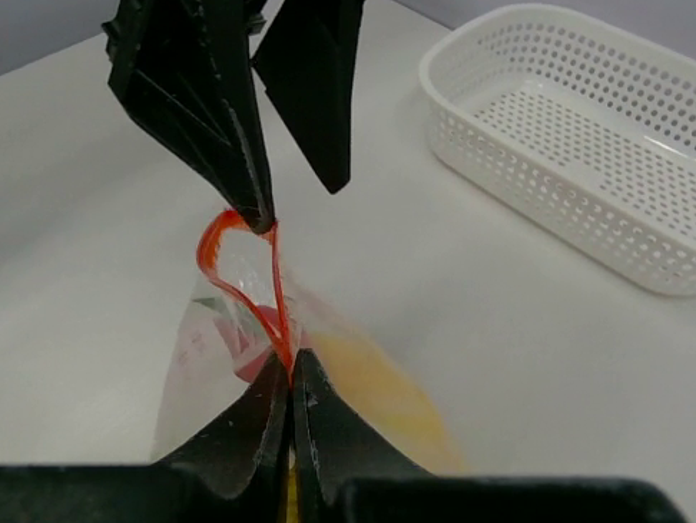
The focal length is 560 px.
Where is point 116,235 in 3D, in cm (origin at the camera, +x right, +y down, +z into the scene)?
(-21.5, -2.4, 50.8)

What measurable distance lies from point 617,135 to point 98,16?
0.692m

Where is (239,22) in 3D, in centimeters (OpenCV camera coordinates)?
(-3.6, -7.9, 18.6)

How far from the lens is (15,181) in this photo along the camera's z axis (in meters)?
0.543

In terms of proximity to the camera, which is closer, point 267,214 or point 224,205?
point 267,214

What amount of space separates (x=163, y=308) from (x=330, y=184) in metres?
0.255

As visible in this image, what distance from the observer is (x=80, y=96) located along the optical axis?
0.634m

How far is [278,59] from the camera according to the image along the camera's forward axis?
25.6 cm

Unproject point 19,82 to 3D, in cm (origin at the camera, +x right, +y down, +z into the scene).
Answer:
(-39.2, -21.4, 64.5)

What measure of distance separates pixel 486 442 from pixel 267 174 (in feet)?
0.937

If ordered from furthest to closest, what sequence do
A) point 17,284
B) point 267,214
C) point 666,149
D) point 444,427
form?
point 666,149
point 17,284
point 444,427
point 267,214

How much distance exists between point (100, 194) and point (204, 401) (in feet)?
0.829

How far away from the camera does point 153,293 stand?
0.471m

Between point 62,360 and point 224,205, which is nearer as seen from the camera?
point 62,360

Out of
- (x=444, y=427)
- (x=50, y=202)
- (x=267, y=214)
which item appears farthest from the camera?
(x=50, y=202)

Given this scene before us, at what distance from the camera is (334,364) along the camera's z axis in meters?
0.436

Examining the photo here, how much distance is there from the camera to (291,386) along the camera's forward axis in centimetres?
11.3

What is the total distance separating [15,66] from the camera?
2.384 ft

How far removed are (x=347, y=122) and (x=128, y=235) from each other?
1.082 ft

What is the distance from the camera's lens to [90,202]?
0.531 m

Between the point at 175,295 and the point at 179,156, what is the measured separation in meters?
0.263

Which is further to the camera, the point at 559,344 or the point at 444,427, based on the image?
the point at 559,344

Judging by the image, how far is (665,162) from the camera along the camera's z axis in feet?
2.012
